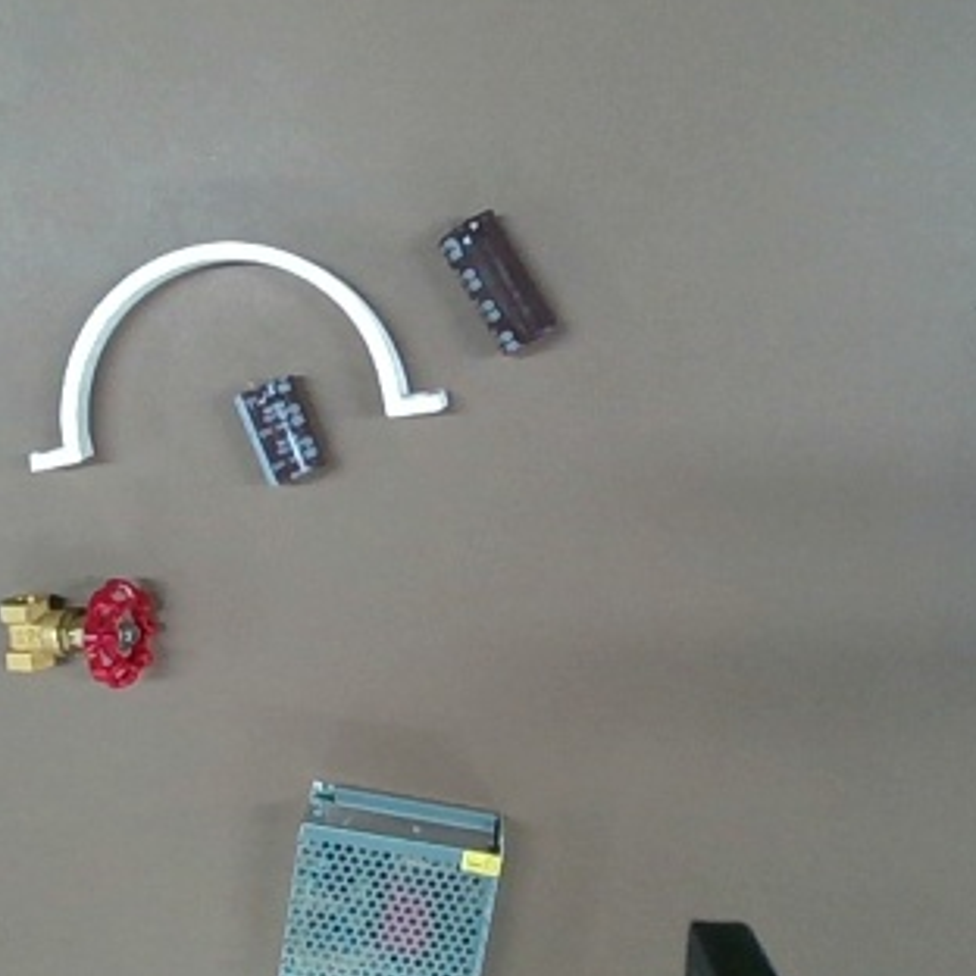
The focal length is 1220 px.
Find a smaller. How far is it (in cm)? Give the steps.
Position in the image: (480, 251)
Endpoints: (463, 222), (532, 341)
Apparent size = √((532 − 463)² + (341 − 222)²) = 138 px
Actual size ≈ 6.2 cm
Depth = focal length × actual size ÷ apparent size = 1220 × 6.2 ÷ 138 = 54.8 cm
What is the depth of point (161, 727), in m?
0.619
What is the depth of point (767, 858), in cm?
61.4
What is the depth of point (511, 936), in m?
0.628
